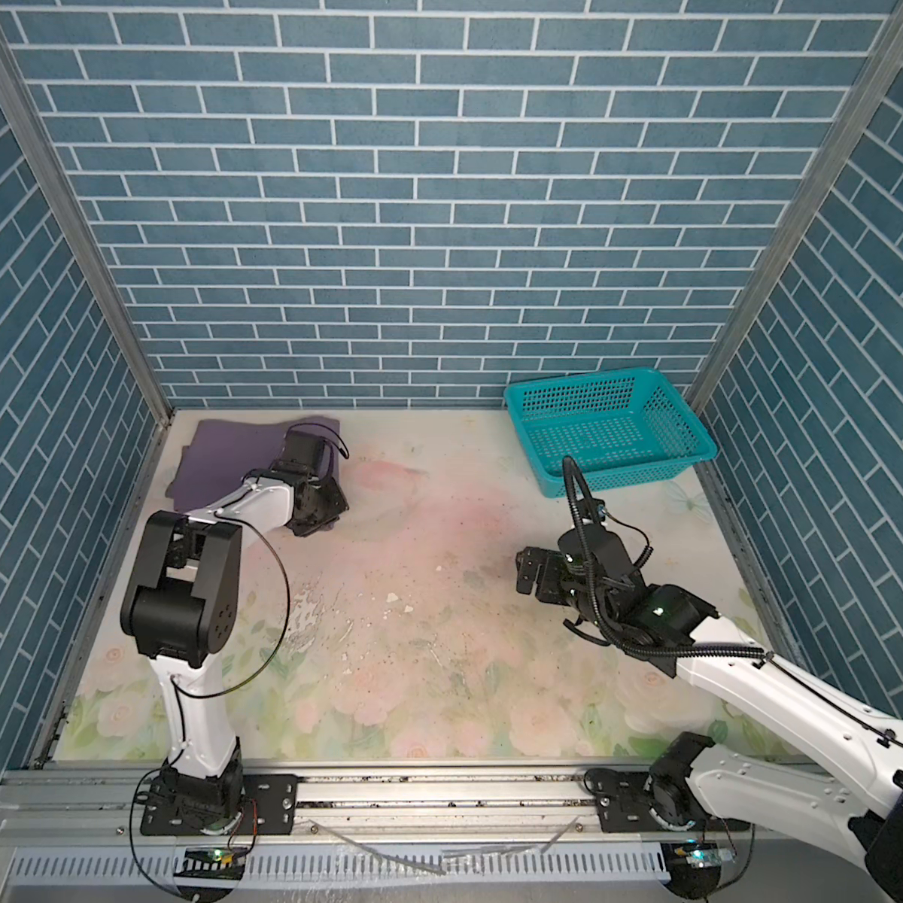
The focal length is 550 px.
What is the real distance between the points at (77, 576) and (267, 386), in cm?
52.4
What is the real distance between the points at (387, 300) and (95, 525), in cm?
67.7
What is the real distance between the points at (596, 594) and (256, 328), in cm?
82.4
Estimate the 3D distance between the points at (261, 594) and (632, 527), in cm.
61.5
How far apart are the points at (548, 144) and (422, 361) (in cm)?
46.3
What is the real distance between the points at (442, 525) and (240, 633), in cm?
40.3
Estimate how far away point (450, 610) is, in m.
0.935
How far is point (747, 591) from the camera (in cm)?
97.3
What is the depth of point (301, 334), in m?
1.112
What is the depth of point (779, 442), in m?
0.982
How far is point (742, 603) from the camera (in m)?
0.961
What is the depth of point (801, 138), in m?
0.845
